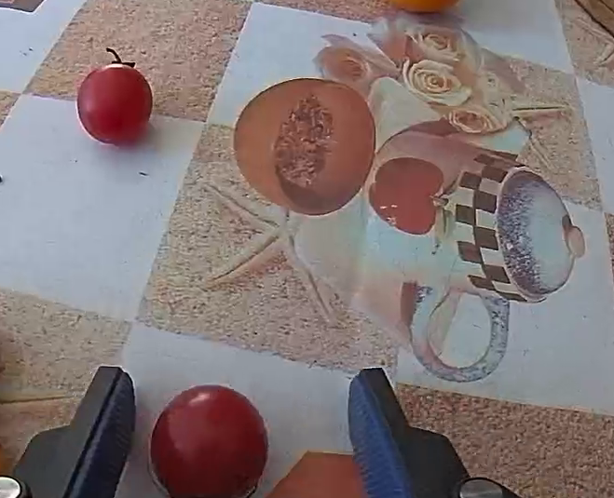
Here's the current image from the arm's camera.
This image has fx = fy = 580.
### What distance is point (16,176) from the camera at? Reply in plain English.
Around 149 mm.

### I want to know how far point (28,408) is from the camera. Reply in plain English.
Estimated at 117 mm.

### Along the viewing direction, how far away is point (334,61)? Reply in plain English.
The depth is 186 mm.

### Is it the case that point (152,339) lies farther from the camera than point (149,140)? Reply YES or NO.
NO.

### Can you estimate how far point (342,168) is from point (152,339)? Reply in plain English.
Roughly 71 mm in a straight line.

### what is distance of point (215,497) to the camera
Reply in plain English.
Estimated at 107 mm.

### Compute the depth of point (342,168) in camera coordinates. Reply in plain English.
Point (342,168) sits about 162 mm away.

